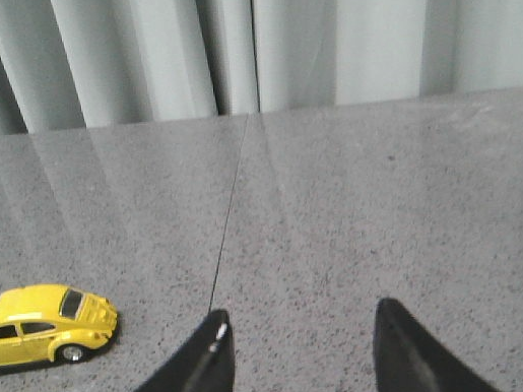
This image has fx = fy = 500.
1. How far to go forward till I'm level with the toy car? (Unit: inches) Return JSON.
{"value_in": 6.5}
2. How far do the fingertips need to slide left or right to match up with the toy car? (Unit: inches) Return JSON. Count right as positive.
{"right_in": -6.4}
